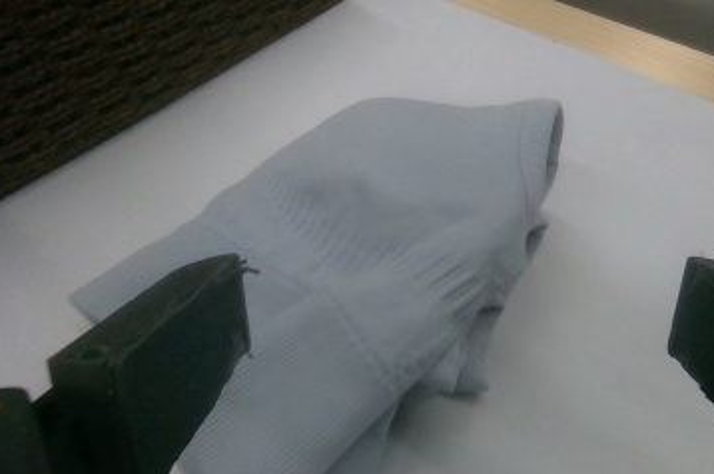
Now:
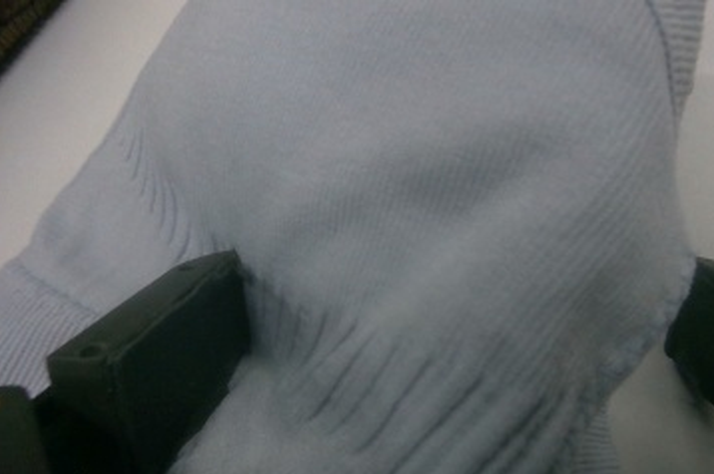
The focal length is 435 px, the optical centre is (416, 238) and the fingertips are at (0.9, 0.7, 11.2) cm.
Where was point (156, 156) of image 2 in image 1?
[284, 185]
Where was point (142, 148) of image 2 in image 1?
[275, 181]
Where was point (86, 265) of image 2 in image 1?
[239, 228]
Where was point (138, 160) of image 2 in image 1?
[273, 185]
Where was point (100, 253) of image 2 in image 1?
[248, 224]
